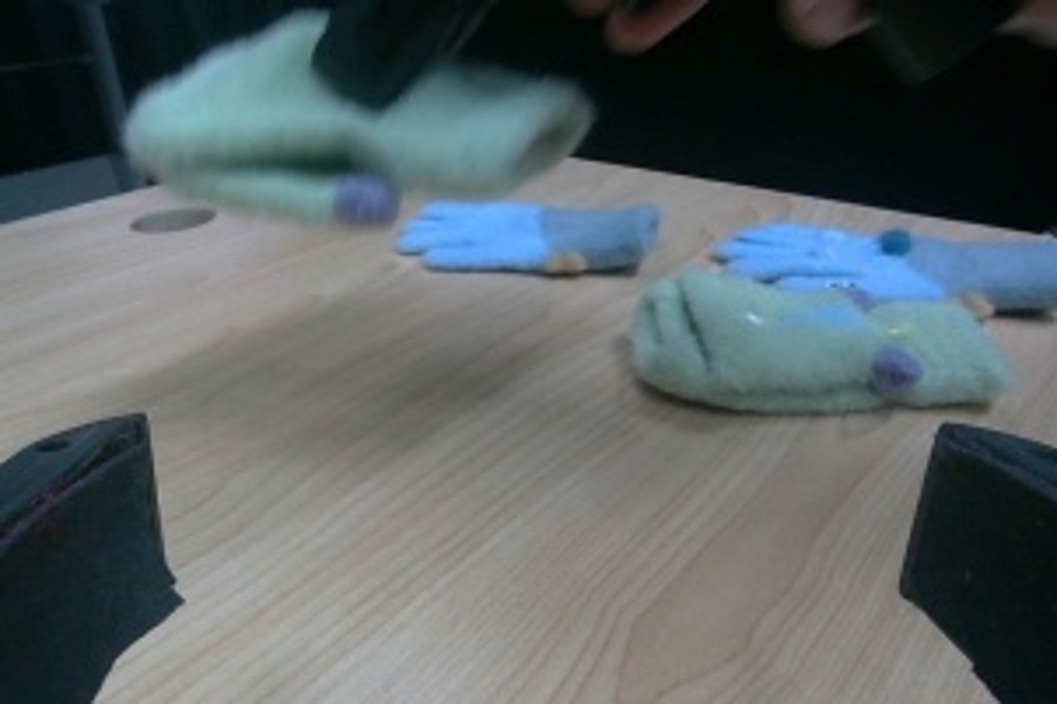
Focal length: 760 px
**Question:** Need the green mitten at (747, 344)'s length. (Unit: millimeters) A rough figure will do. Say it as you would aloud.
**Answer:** One hundred twenty-two millimetres

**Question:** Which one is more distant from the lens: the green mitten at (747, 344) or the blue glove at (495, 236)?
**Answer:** The blue glove

